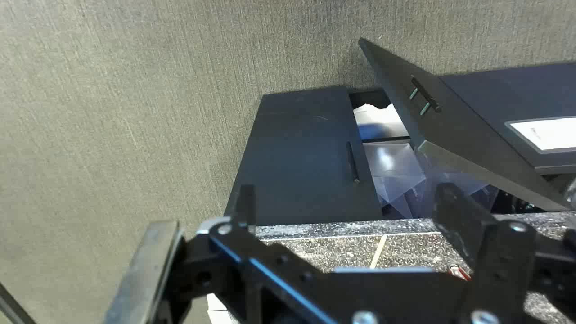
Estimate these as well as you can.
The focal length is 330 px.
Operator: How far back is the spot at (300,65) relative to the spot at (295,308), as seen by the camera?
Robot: Estimated 119.1 centimeters.
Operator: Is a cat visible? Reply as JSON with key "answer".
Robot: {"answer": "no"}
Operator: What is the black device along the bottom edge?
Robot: A gripper
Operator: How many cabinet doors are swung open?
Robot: One cabinet door is swung open.
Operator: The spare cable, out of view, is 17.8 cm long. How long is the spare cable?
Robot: The spare cable is 17.8 cm long.
